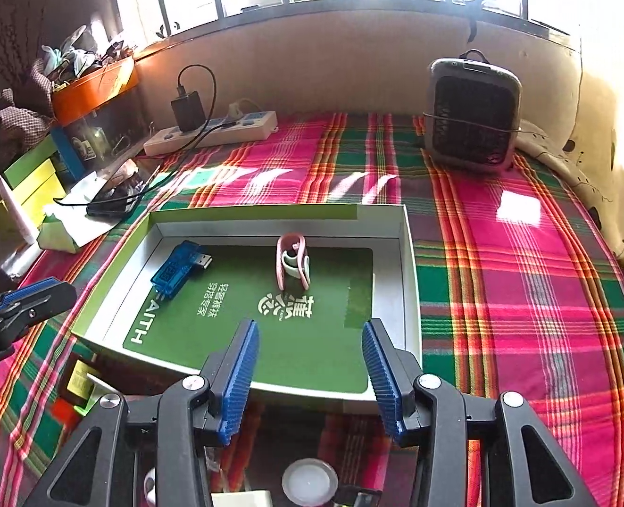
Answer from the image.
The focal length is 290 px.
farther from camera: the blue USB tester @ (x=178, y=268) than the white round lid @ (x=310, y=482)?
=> Yes.
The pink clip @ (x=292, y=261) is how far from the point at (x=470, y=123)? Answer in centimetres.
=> 25.3cm.
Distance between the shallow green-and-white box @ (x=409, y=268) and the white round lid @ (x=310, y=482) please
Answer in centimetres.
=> 14.3cm.
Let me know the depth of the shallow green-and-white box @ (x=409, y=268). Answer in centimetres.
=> 18.5cm.
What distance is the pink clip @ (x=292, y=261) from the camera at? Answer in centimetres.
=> 21.7cm.
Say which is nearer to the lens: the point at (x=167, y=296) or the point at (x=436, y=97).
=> The point at (x=167, y=296).
